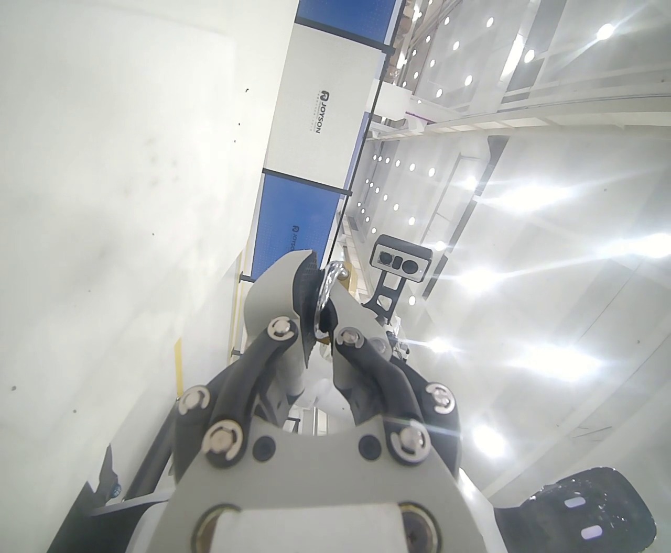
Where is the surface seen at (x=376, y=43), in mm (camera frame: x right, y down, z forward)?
(445, -2060, 2109)

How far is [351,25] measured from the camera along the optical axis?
2.050 m

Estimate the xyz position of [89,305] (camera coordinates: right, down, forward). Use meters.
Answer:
(-0.149, 0.019, 0.151)

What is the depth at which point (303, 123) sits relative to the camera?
244.8cm

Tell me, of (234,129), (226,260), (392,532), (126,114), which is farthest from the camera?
(226,260)

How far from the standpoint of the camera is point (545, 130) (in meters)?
4.592

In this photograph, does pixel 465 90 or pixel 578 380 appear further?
pixel 465 90

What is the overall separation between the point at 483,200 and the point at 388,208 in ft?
9.260

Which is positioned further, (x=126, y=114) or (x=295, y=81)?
(x=295, y=81)

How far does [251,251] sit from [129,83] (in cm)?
316.0

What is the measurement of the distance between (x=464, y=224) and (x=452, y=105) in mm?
3155

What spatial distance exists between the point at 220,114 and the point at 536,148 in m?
6.705

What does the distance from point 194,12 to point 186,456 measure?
0.269 meters

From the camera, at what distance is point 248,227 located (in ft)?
2.024

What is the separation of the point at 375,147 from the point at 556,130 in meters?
4.747

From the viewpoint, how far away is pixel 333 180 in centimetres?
271.7

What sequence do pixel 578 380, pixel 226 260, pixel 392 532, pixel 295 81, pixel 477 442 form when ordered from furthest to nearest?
pixel 477 442
pixel 578 380
pixel 295 81
pixel 226 260
pixel 392 532

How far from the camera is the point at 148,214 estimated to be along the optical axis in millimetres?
188

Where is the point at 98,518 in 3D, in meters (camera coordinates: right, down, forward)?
(-0.538, 0.573, 0.515)

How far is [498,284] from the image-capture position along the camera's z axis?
5217 mm

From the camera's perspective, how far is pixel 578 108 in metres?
3.640

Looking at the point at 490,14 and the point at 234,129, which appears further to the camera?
the point at 490,14

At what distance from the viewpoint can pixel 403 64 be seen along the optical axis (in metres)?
6.907
